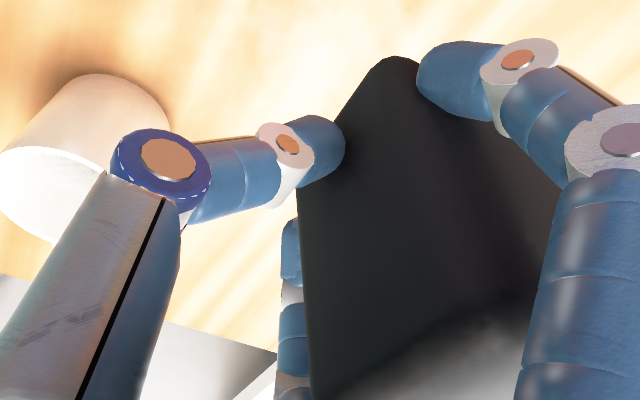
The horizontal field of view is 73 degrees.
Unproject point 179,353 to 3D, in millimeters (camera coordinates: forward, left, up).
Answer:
(1336, 432, -472)

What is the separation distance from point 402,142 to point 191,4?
0.219 m

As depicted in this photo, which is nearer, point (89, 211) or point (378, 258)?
point (89, 211)

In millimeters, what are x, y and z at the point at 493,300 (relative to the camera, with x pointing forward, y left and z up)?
(74, -29, -17)

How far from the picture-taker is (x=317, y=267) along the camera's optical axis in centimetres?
12.3

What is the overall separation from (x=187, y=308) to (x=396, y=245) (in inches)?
17.86

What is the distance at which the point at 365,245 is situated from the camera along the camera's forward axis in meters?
0.105

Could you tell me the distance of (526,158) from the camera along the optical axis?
0.403ft

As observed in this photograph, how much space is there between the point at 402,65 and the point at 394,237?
0.181 ft

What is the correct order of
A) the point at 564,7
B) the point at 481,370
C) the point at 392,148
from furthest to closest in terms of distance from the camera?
1. the point at 564,7
2. the point at 392,148
3. the point at 481,370

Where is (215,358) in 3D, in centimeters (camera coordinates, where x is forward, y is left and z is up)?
(138.6, 33.3, -50.5)

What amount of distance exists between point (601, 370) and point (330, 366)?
2.51 inches

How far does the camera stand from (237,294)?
0.479 m

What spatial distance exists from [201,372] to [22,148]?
1251 millimetres

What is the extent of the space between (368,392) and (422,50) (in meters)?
0.246

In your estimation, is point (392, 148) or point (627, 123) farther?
point (392, 148)

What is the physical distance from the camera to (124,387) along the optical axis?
5.5cm

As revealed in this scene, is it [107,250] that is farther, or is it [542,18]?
[542,18]

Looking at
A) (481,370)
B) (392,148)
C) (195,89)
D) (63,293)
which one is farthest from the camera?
(195,89)

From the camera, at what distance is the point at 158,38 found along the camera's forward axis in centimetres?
28.3

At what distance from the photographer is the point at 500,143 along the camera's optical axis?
0.393ft

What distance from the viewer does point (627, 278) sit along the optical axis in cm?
5.5

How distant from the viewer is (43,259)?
0.440 metres
